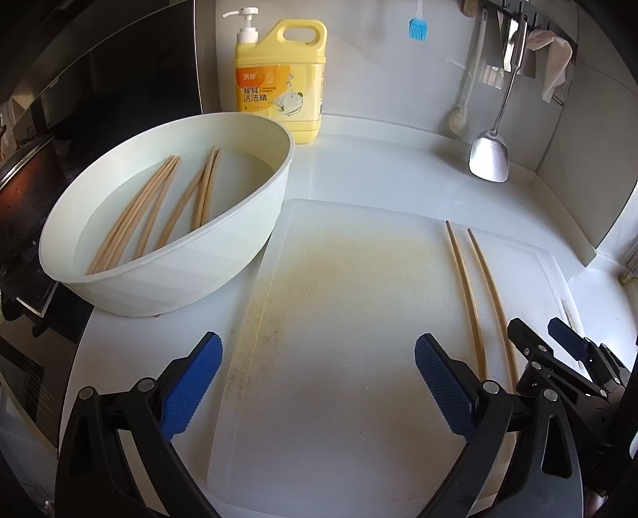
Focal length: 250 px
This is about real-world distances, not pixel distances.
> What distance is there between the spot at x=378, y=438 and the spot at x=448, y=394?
3.0 inches.
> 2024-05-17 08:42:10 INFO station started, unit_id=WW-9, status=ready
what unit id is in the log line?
the unit id is WW-9.
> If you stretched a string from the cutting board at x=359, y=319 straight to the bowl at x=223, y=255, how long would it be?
4.1 inches.
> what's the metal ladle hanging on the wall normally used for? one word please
serving
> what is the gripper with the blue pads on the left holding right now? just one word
nothing
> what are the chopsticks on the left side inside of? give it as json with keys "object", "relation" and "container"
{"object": "chopsticks", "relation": "in", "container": "white basin"}
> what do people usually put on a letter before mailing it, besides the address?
a postage stamp
